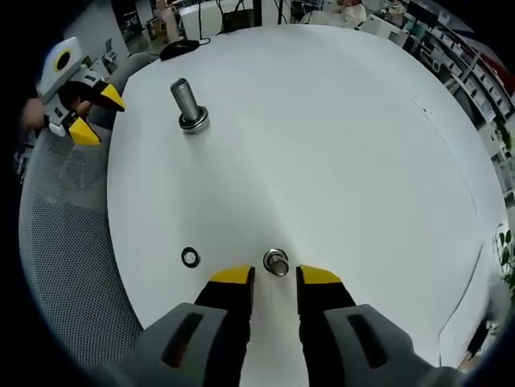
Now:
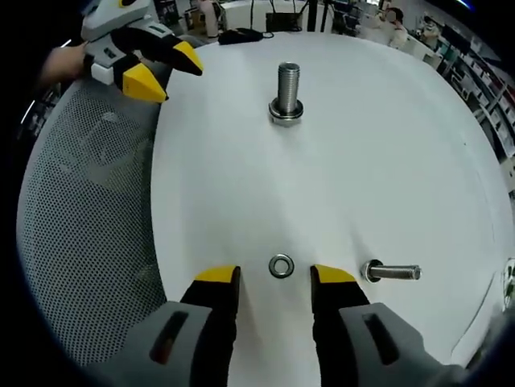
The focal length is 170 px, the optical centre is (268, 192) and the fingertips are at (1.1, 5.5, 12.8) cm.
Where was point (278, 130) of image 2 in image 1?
[188, 139]
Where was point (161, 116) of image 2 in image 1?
[111, 146]
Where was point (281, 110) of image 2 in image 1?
[188, 120]
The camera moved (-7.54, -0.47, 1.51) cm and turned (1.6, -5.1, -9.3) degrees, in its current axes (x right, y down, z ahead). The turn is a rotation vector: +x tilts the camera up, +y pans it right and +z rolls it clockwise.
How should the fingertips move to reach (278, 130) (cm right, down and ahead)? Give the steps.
In image 1: (188, 139)
Lens distortion: too large to triangulate
Estimated depth: about 17.3 cm
Right of the camera: about 1.0 cm
Down from the camera: about -6.6 cm
From the fingertips = (right, down, depth) - fingertips = (1.0, -6.6, 17.3) - (1.1, 5.5, 12.8) = (-0.1, -12.1, 4.5) cm
Between the fingers? no
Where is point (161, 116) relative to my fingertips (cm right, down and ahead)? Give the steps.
In image 1: (111, 146)
Lens distortion: too large to triangulate
Estimated depth: about 19.7 cm
Right of the camera: about -15.9 cm
Down from the camera: about -11.2 cm
From the fingertips = (right, down, depth) - fingertips = (-15.9, -11.2, 19.7) - (1.1, 5.5, 12.8) = (-17.0, -16.7, 6.9) cm
Between the fingers? no
